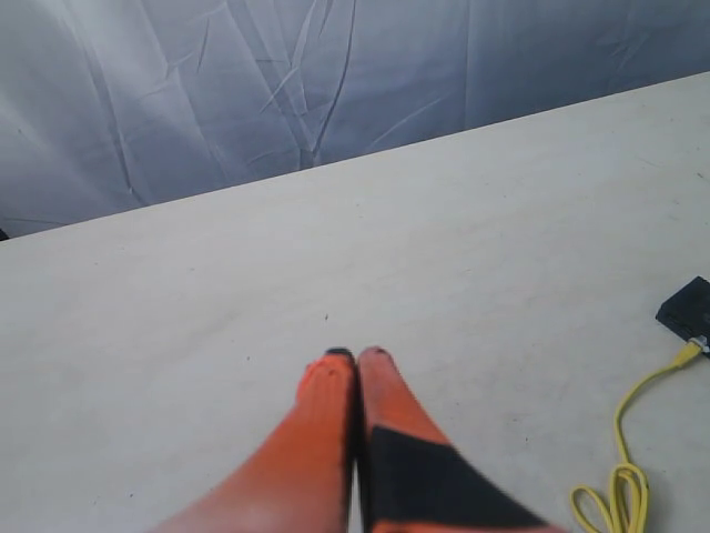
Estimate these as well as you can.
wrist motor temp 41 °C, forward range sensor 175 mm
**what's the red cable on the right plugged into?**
the cable is actually yellow, not red, and it runs to a small black object.

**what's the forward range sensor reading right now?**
175 mm

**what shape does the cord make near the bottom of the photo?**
it bends into narrow loops.

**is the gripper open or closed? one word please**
closed

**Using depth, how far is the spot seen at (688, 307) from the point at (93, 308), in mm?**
576 mm

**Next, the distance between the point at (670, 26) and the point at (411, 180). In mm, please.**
535 mm

